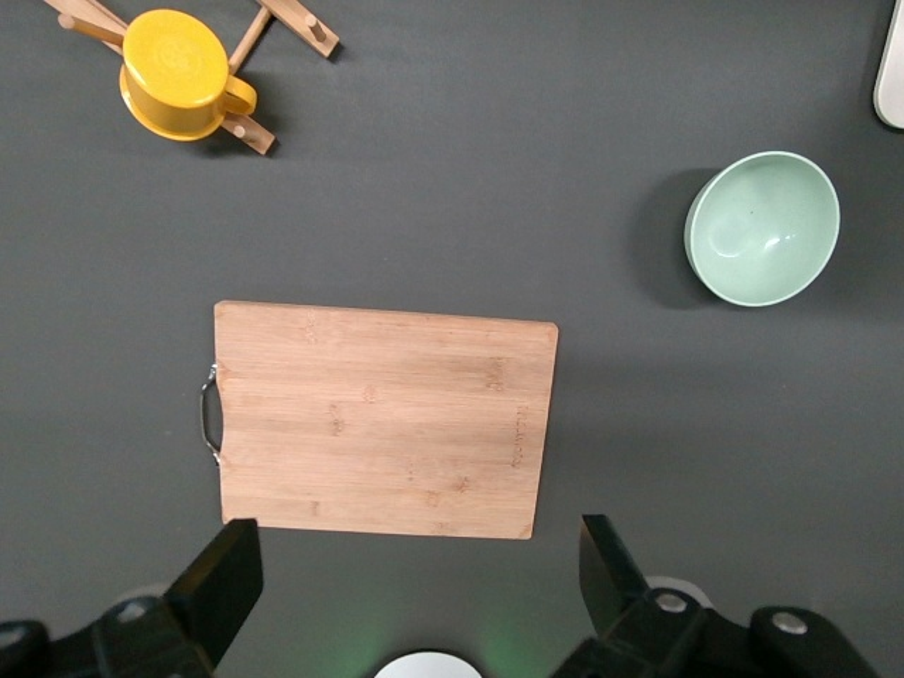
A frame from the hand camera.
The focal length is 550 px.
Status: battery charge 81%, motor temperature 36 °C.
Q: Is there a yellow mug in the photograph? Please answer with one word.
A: Yes
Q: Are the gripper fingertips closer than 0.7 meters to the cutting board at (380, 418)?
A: Yes.
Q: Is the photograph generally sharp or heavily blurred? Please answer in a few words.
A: Generally sharp.
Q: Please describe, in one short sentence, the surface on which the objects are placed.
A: The objects are placed on a plain, dark grey surface.
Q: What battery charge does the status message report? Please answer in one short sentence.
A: The reported battery charge is 81%.
